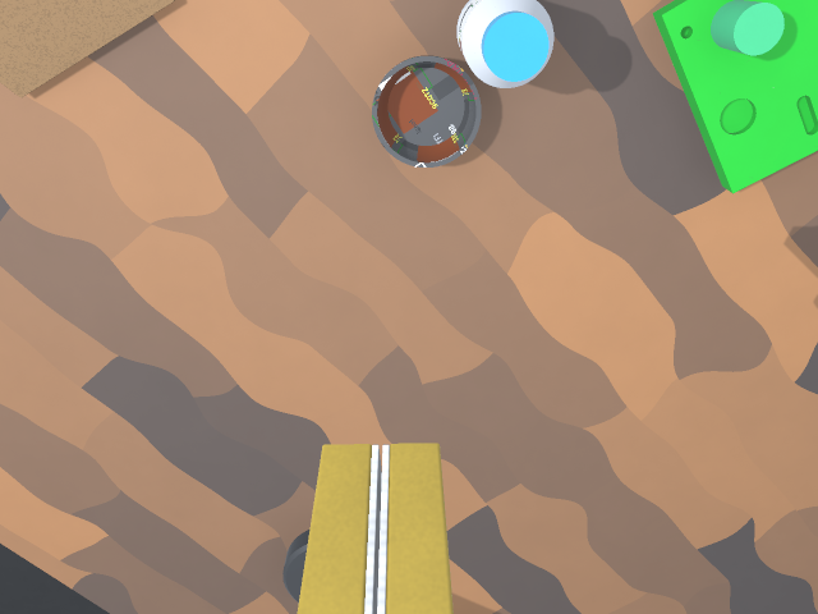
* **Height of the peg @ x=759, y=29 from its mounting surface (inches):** 1.2
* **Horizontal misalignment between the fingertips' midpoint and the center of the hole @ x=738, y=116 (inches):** 7.7
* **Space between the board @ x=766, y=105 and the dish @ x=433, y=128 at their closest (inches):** 4.3
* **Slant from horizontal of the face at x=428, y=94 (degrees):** 0
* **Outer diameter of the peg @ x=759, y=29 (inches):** 1.0
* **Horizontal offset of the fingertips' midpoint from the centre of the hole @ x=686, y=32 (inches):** 6.4
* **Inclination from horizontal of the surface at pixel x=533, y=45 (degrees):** 0
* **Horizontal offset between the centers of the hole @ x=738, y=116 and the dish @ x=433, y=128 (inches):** 7.3
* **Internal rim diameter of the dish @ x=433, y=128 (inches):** 2.3
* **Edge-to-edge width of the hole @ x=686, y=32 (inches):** 0.3
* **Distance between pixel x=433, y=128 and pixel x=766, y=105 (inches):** 7.7
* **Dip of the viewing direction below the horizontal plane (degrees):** 63
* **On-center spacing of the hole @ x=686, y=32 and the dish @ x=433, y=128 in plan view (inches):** 6.0
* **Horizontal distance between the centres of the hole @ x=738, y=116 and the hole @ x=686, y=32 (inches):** 2.4
